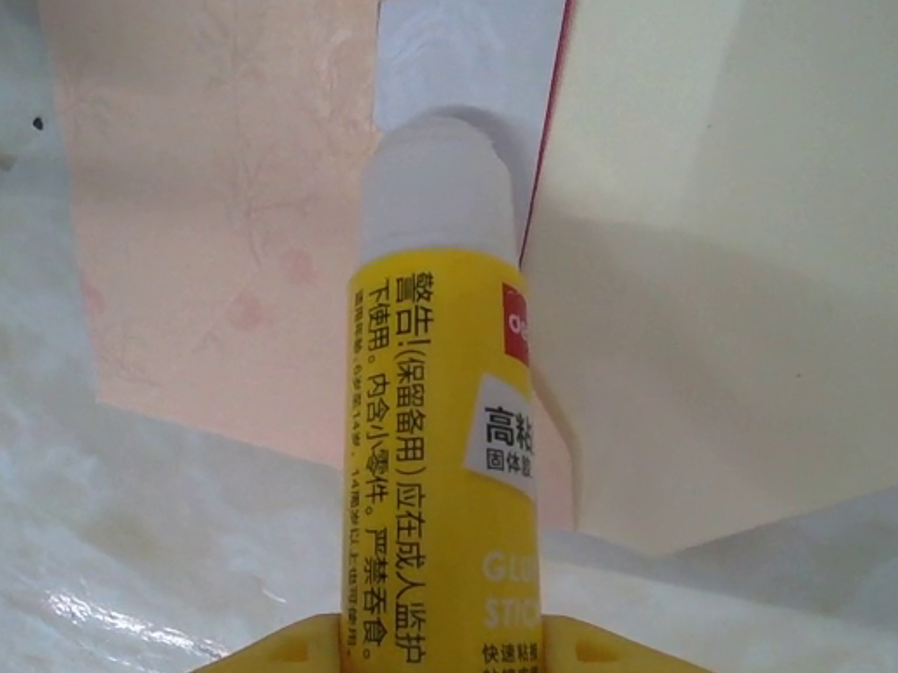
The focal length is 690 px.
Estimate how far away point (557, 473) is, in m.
0.134
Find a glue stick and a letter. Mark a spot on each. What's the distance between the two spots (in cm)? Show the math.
Glue stick: pixel (436, 410), depth ≈ 7.7 cm
Letter: pixel (462, 44), depth ≈ 10.0 cm
Offset across the image ≈ 5.3 cm
Depth offset = 10.0 - 7.7 = 2.3 cm
Total distance = √(offset across the image² + depth offset²) = √(5.3² + 2.3²) = 5.8 cm
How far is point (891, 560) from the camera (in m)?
0.123
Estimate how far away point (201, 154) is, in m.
0.121
